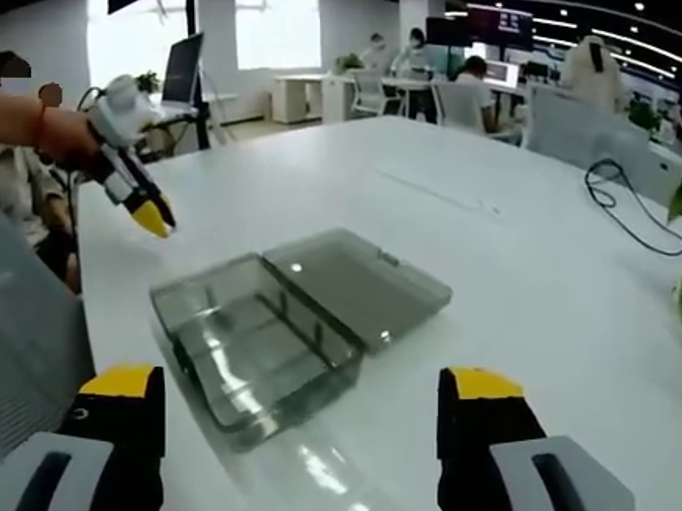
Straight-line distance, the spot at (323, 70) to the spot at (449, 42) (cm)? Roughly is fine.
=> Around 301 centimeters.
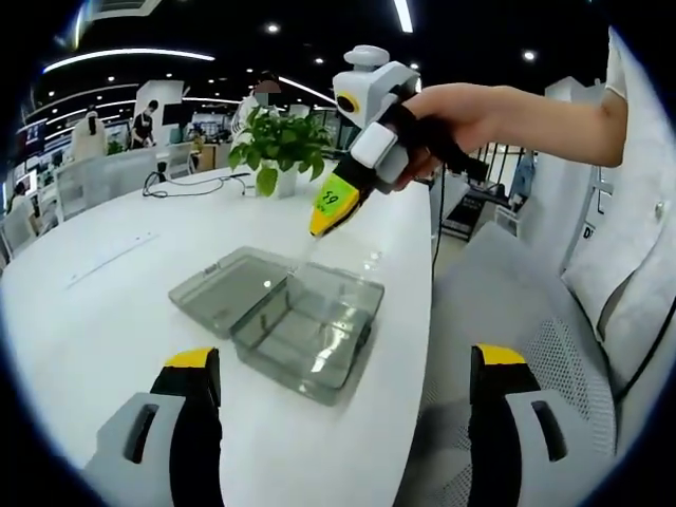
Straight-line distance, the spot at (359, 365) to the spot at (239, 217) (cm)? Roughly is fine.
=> Around 46 centimeters.
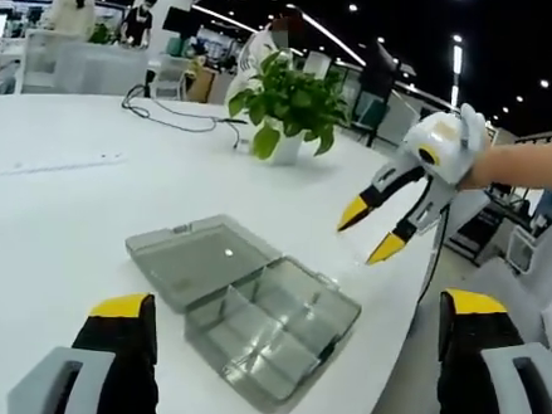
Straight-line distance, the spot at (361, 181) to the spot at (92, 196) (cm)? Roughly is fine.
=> Around 83 centimeters.
